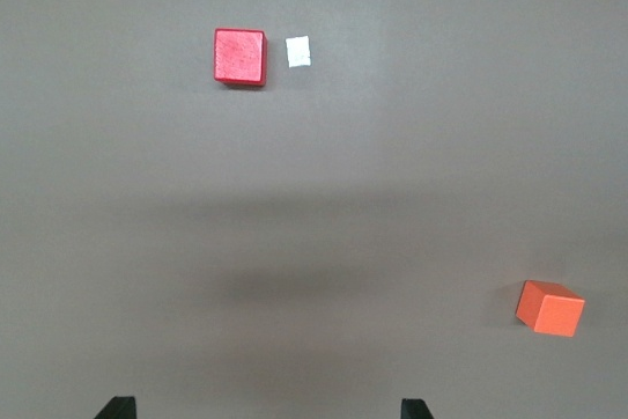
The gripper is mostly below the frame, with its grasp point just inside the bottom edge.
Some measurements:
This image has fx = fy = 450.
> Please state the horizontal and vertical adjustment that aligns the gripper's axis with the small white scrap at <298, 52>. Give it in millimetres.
right: 10 mm, up: 235 mm
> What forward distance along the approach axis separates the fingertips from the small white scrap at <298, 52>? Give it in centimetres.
approx. 34.4 cm
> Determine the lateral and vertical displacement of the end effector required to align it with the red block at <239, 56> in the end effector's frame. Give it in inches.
left: 1.9 in, up: 8.6 in
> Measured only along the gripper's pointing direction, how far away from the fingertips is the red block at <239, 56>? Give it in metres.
approx. 0.297 m
